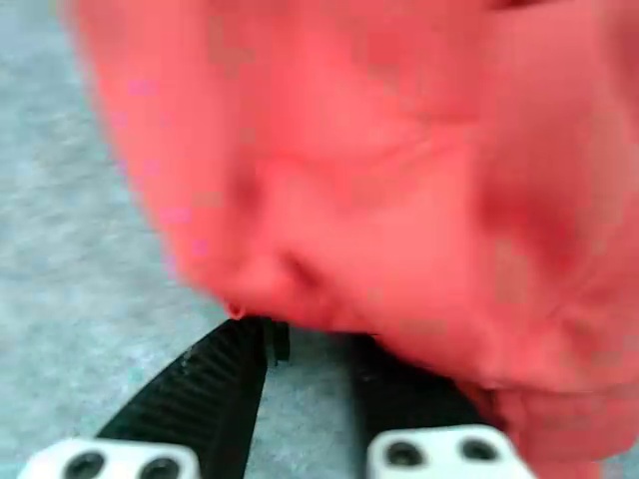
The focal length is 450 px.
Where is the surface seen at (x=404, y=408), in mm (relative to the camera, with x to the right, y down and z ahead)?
(18, 33, 86)

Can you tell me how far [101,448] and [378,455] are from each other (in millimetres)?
45

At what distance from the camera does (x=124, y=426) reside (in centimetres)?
8.2

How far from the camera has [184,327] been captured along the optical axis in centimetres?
12.3

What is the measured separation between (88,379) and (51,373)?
1.0cm

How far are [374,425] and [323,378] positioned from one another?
39 millimetres

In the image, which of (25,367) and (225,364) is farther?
(25,367)

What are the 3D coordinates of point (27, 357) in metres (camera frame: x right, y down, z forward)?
(-0.077, 0.034, 0.125)

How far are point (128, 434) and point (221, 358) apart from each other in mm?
25

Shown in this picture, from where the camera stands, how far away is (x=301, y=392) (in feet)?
0.397

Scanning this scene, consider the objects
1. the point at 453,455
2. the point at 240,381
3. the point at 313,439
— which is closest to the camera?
the point at 453,455

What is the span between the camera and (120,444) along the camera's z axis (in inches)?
2.94

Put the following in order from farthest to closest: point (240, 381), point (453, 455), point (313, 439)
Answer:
1. point (313, 439)
2. point (240, 381)
3. point (453, 455)

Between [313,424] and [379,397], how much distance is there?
40 mm

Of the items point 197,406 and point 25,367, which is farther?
point 25,367

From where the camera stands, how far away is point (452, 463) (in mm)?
72

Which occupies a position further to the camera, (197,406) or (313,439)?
(313,439)

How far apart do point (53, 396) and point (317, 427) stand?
0.241 feet

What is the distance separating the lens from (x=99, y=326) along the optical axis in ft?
0.407

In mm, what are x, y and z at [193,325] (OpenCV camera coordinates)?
(-31, 25, 123)

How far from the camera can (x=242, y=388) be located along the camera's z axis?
0.304 feet

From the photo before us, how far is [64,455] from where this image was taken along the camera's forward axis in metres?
0.072

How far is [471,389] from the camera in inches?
3.70
